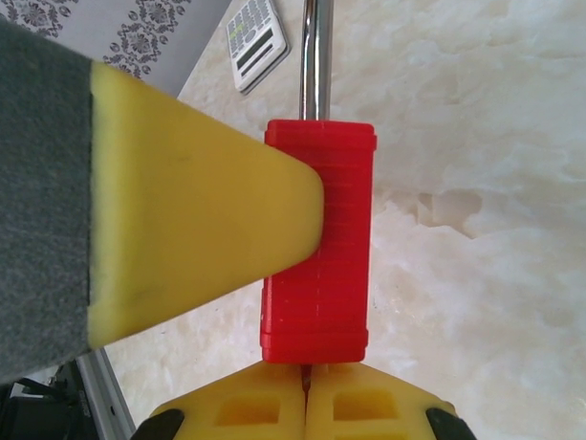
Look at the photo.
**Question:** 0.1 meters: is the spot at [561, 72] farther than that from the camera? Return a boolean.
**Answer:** True

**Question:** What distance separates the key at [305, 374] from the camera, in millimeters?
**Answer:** 76 millimeters.

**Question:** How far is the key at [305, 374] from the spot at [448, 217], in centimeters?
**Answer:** 16.7 centimeters.

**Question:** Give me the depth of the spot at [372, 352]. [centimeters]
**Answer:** 21.3 centimeters.

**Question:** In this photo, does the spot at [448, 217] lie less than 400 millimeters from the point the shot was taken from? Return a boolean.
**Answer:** True

